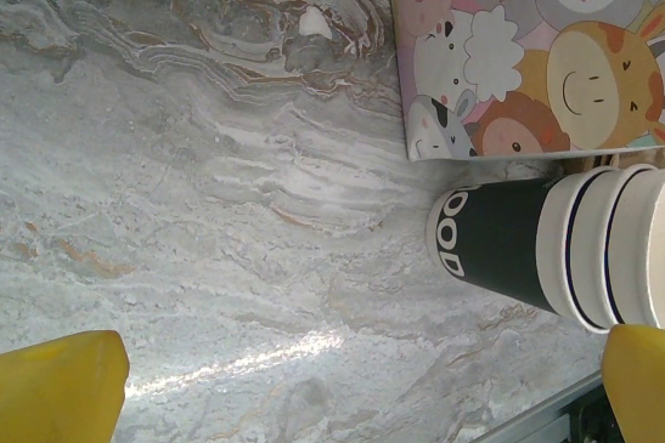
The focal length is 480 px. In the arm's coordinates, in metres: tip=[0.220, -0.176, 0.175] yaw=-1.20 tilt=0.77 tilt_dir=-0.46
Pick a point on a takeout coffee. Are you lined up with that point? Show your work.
Takeout coffee: at (574, 248)
Spot straight below the gripper: (161, 262)
Offset right in the picture ≈ 0.159 m
Offset up in the picture ≈ 0.006 m
Picture right, in the arm's axes = (cos(yaw), sin(yaw)) = (cos(-1.20), sin(-1.20)) = (0.362, -0.932)
Picture up, in the arm's axes = (-sin(yaw), cos(yaw)) = (0.932, 0.362)
Move = offset right · picture right + offset up · picture up = 0.159 · (0.362, -0.932) + 0.006 · (0.932, 0.362) = (0.063, -0.146) m
Target = tip + move = (0.220, -0.176) + (0.063, -0.146) = (0.283, -0.322) m
Length of the move = √(0.063² + (-0.146)²) = 0.159 m
Lined up (within 0.02 m)? 0.159 ≥ 0.02, so no
